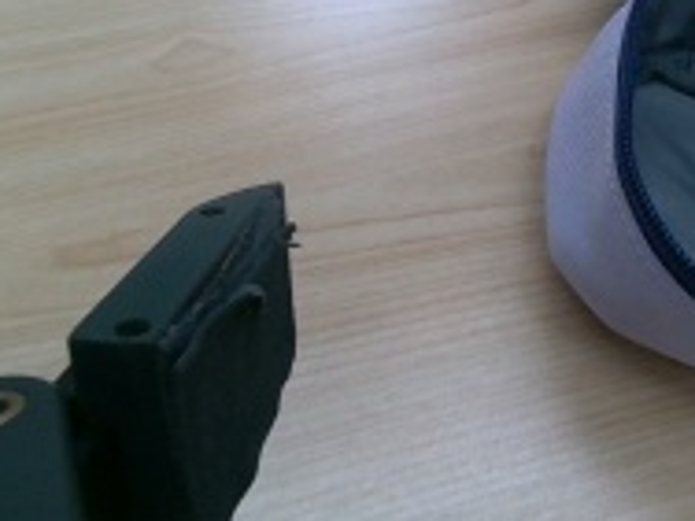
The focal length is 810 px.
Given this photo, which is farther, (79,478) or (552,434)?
(552,434)

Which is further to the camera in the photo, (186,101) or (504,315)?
(186,101)

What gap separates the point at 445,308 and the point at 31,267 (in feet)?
0.304

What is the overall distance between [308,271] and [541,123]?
0.077 m

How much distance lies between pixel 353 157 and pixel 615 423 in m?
0.092

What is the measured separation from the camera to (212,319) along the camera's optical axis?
0.263ft

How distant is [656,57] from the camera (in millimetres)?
210

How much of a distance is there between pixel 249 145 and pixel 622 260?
10.2 centimetres

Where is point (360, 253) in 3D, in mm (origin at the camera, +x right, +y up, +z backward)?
(4, 2, -193)

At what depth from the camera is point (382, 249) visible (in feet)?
0.634

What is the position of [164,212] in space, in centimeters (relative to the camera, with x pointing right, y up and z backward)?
(-4.2, 1.2, -19.9)

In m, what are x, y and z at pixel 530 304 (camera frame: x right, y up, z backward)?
(0.043, -0.010, -0.185)

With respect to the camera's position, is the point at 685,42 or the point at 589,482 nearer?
the point at 589,482

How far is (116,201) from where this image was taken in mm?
201

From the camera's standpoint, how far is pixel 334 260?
0.192 metres

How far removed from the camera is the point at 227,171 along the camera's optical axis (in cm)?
20.6

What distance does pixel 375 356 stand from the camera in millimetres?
178

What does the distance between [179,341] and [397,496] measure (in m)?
0.100

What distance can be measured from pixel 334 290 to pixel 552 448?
60 mm

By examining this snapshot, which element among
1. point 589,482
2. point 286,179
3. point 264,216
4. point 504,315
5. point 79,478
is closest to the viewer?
point 79,478

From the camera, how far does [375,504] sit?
0.532ft

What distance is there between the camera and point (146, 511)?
0.256ft

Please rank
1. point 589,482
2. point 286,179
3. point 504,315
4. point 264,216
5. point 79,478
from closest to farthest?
1. point 79,478
2. point 264,216
3. point 589,482
4. point 504,315
5. point 286,179
